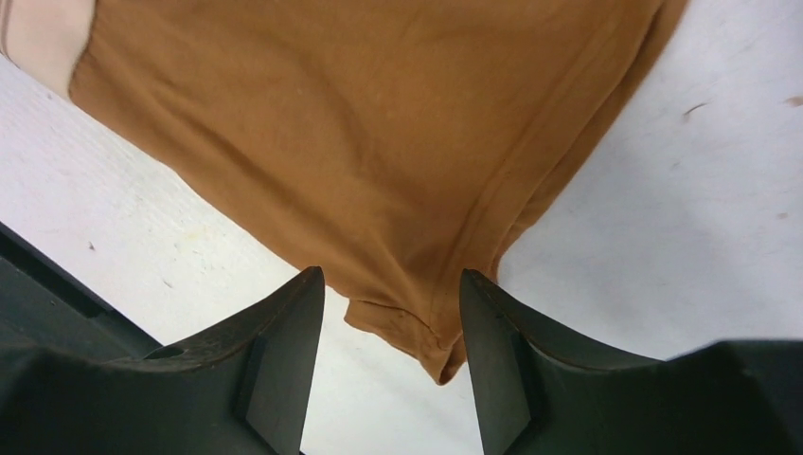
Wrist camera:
Which direction would be a mistaken instruction for sliding from the pale cream waistband at pixel column 45, row 26 over to the underwear at pixel column 383, row 128 in this image, left or right?
A) left B) right
Answer: A
When the underwear at pixel column 383, row 128 and the pale cream waistband at pixel column 45, row 26 are slid together sideways, which edge of the pale cream waistband at pixel column 45, row 26 makes contact, right or left?
A) left B) right
Answer: B
